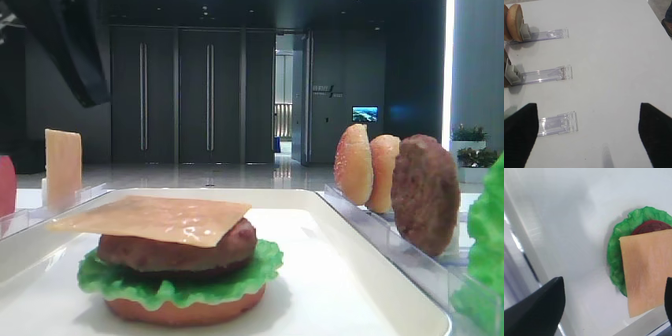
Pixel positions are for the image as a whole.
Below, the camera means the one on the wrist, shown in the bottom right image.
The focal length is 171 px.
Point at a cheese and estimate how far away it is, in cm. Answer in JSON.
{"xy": [655, 269], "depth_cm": 18.3}
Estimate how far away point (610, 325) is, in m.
0.23
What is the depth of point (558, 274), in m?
0.19
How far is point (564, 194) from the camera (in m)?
0.18
